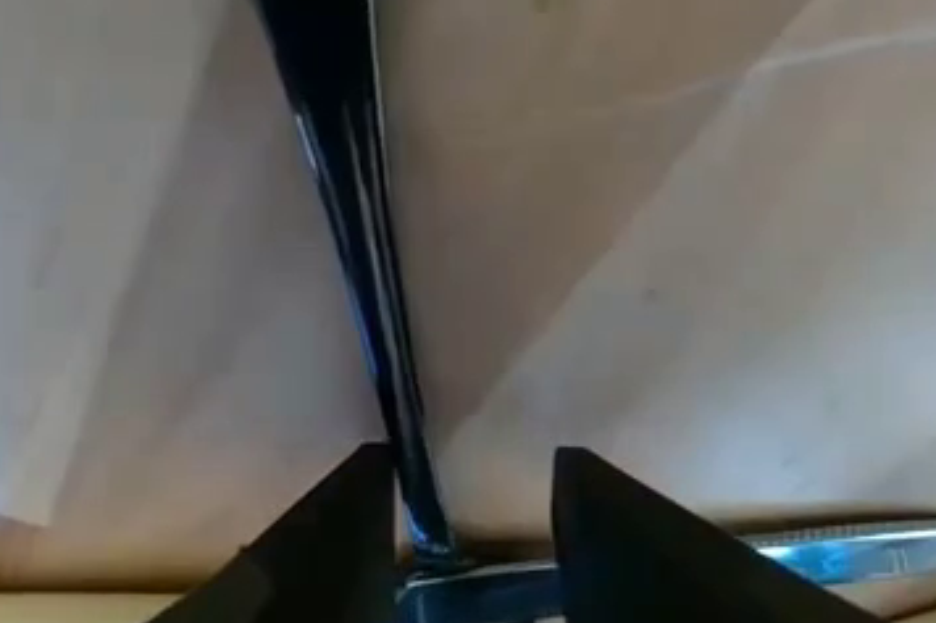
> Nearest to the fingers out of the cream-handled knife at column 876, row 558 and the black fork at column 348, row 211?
the black fork
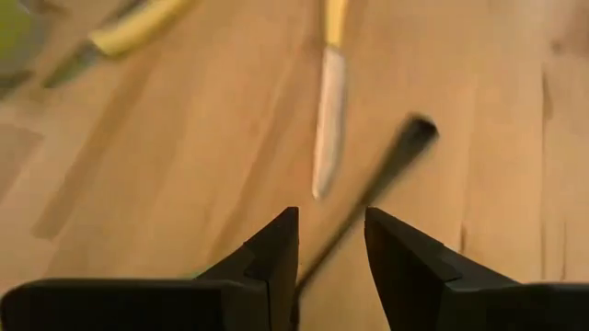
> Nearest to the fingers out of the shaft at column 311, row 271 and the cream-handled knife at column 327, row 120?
the shaft
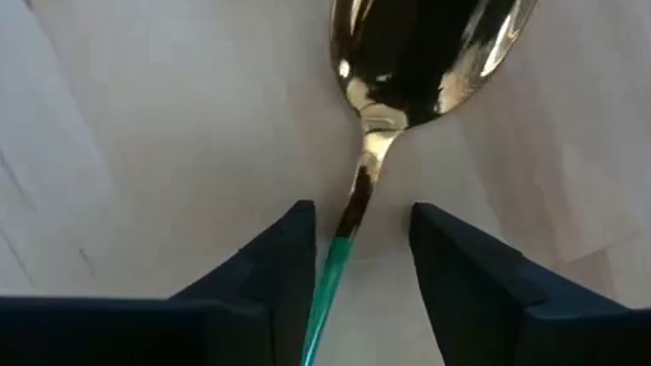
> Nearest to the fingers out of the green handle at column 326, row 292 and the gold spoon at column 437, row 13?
the green handle
